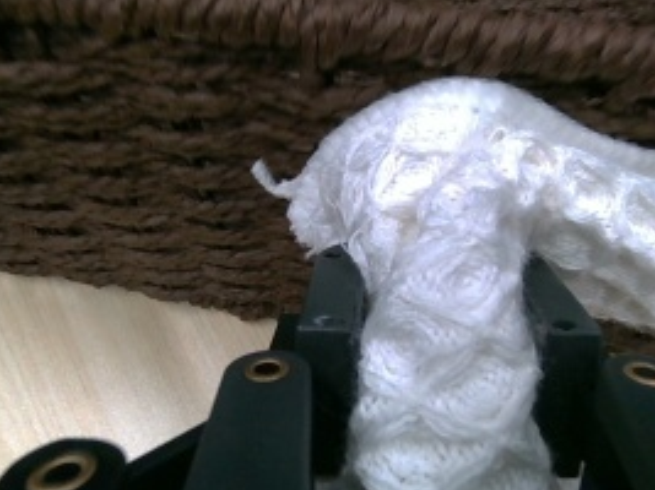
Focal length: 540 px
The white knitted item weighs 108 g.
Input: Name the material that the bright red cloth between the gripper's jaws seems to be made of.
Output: The cloth between the jaws is white, not red, and it looks like knitted yarn.
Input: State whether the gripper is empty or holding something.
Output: Holding something
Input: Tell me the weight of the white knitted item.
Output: The white knitted item weighs 108 g.
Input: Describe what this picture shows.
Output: A black gripper holds a white knitted cloth beside a dark brown woven basket on a light wood-look surface.
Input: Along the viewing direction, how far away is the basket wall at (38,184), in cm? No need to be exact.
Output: The depth is 13 centimeters.
